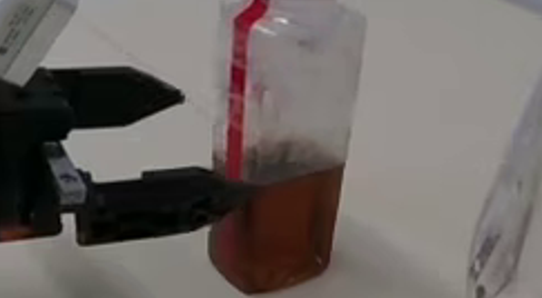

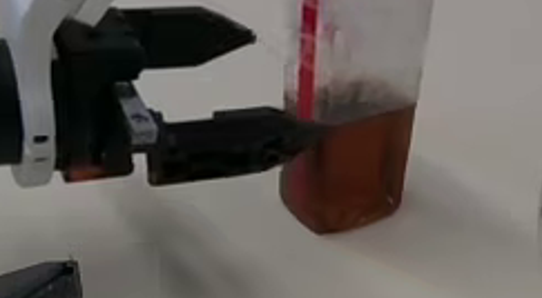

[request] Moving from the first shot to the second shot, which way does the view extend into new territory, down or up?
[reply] down
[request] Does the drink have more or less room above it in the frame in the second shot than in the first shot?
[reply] less
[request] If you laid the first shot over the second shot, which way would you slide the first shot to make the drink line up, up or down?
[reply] up
